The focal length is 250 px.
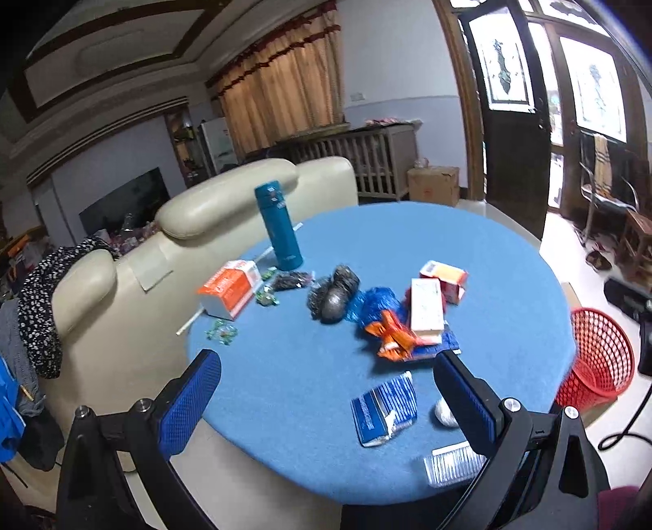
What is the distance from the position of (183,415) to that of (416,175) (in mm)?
2473

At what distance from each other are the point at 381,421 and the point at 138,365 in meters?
0.709

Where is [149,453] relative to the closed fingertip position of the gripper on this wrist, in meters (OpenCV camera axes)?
(-0.049, 0.013, -0.087)

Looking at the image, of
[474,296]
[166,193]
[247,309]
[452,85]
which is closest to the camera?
[474,296]

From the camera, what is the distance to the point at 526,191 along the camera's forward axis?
4.820ft

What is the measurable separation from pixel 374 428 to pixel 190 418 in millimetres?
236

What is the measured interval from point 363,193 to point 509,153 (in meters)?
1.520

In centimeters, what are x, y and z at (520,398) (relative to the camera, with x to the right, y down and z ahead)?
(25.9, 15.7, 23.1)

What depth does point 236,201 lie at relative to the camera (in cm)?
70.7

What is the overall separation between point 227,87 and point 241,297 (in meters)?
4.682

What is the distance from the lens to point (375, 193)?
7.567 ft

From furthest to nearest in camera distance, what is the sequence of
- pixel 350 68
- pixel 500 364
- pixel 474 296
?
pixel 350 68 → pixel 474 296 → pixel 500 364

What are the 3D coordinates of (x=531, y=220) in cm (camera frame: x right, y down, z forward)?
(169.6, -50.1, 150.5)

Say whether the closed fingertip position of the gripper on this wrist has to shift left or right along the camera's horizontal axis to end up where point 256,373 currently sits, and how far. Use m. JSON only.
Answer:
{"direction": "left", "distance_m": 0.113}

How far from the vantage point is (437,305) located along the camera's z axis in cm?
32.7

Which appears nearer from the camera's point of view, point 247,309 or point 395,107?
point 247,309

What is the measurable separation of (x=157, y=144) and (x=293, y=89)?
2565 mm

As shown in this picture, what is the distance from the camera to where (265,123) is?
331.7 centimetres

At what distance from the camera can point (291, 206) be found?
91.1 centimetres

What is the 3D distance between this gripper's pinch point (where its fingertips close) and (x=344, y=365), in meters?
0.247

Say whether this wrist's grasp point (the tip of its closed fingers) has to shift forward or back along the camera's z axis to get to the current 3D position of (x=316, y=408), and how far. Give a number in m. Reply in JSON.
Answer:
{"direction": "forward", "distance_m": 0.178}

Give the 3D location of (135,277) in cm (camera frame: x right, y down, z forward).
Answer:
(-53.2, -0.9, 54.7)

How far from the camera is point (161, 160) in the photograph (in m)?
3.300

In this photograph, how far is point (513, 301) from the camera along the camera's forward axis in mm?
371

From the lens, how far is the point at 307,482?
8.70 inches

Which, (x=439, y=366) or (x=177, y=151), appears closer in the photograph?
(x=439, y=366)

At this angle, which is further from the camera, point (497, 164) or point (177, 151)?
point (177, 151)
